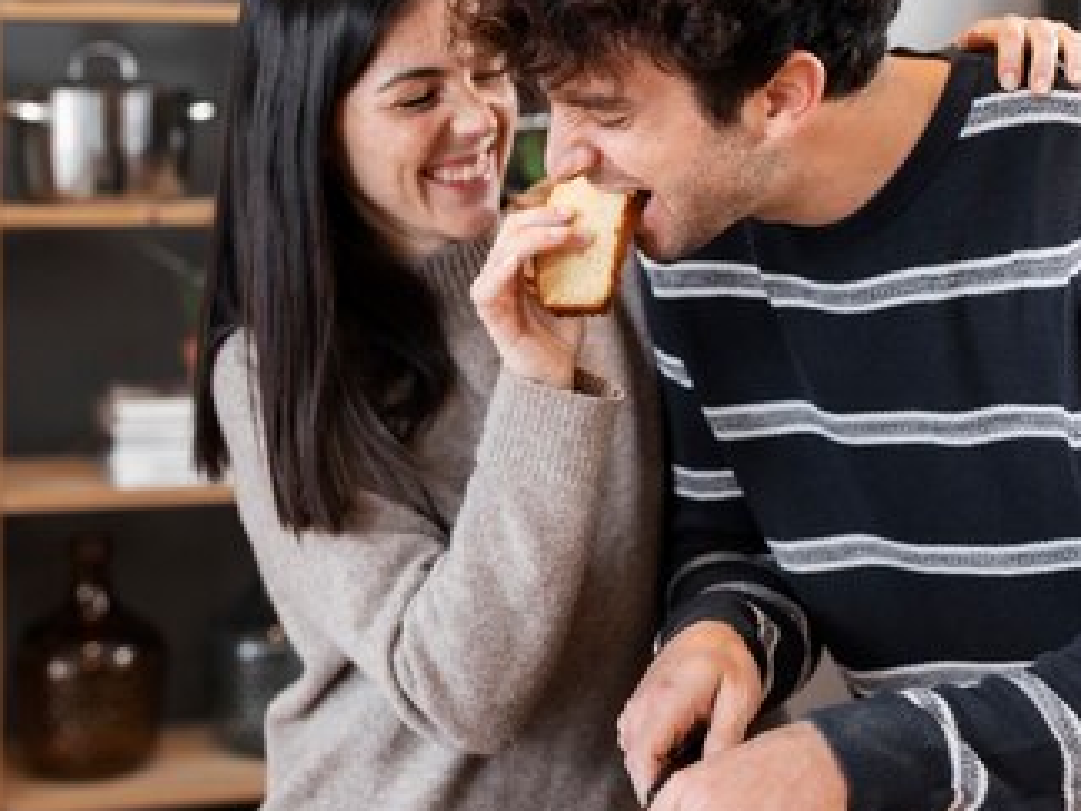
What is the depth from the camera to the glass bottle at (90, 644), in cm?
379.9
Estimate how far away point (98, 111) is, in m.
3.730
